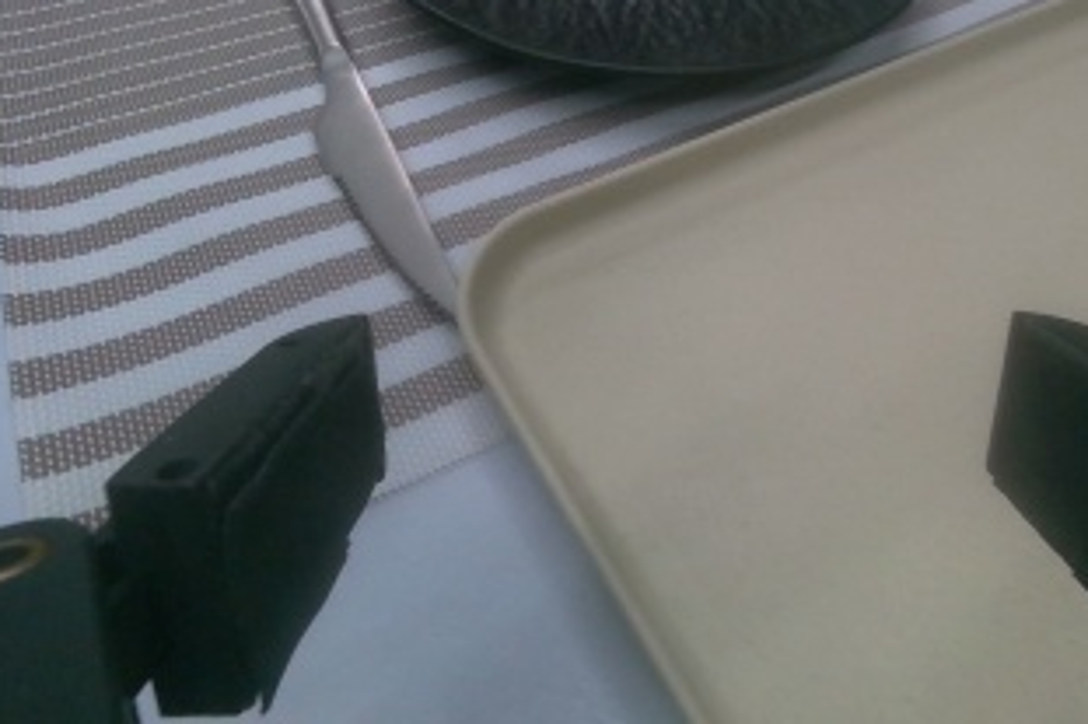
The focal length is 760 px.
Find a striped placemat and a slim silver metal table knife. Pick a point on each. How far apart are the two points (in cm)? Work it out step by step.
Striped placemat: at (187, 246), depth ~ 20.4 cm
Slim silver metal table knife: at (358, 155), depth ~ 22.6 cm
Offset in the image plane ~ 4.9 cm
Depth offset = 22.6 - 20.4 = 2.2 cm
Total distance = sqrt(offset in the image plane**2 + depth offset**2) = sqrt(4.9**2 + 2.2**2) = 5.4 cm
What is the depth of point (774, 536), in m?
0.16
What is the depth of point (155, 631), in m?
0.06
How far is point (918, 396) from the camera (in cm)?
18.4
